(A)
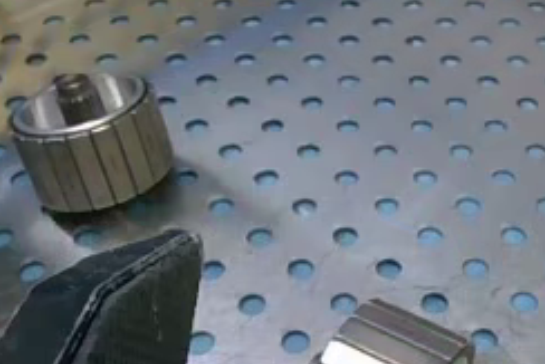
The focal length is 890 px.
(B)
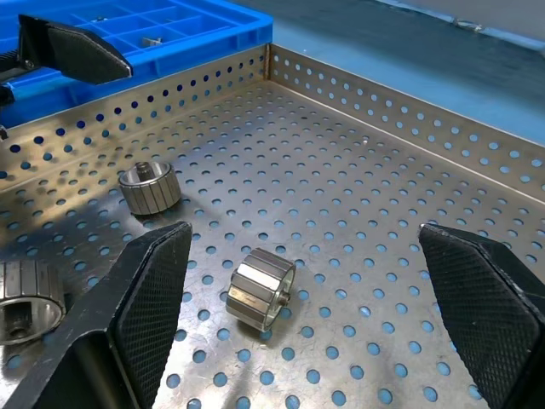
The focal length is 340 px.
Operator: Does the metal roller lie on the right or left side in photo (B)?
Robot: Left.
